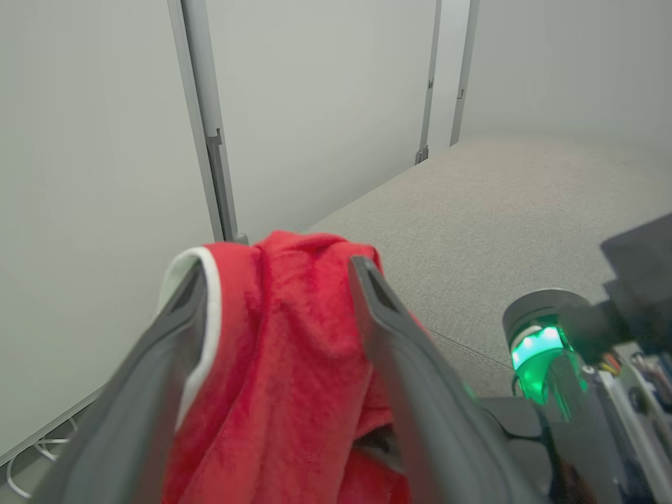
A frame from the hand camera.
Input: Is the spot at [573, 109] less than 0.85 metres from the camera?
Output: no
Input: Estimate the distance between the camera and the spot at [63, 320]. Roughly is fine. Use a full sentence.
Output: The estimated depth of the spot at [63, 320] from the camera is 0.53 metres.
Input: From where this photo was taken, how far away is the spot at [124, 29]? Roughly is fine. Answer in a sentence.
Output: The camera's distance to the spot at [124, 29] comes out to 0.48 metres.
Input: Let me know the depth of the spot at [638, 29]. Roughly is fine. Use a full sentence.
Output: The distance from the camera to the spot at [638, 29] is 0.95 metres.
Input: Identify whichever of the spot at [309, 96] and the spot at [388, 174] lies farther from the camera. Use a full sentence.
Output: As for the spot at [309, 96] and the spot at [388, 174], the farther away is the spot at [388, 174].
